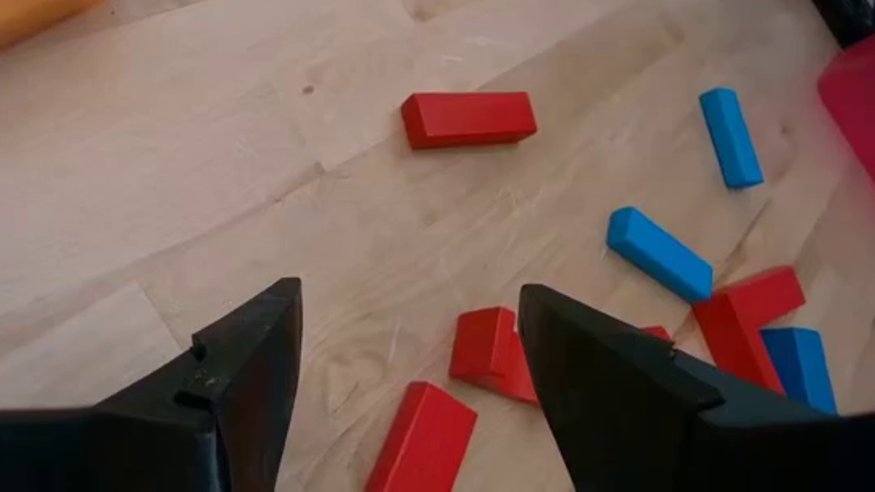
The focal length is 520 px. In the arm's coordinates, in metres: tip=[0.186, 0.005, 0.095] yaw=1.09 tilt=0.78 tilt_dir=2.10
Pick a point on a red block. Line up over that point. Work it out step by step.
Red block: at (469, 116)
Going straight down, the gripper lands at: (259, 340)
Gap right in the picture ~ 0.099 m
Gap up in the picture ~ 0.114 m
Picture right, in the arm's axes = (cos(yaw), sin(yaw)) = (cos(1.09), sin(1.09)) = (0.462, 0.887)
Picture up, in the arm's axes = (-sin(yaw), cos(yaw)) = (-0.887, 0.462)
Move = gap right * picture right + gap up * picture up = 0.099 * (0.462, 0.887) + 0.114 * (-0.887, 0.462) = (-0.055, 0.140) m
Target = tip + move = (0.186, 0.005) + (-0.055, 0.140) = (0.131, 0.145) m
Length of the move = sqrt((-0.055)**2 + 0.140**2) = 0.150 m
Lined up already (within 0.02 m)? 0.150 >= 0.02, so no
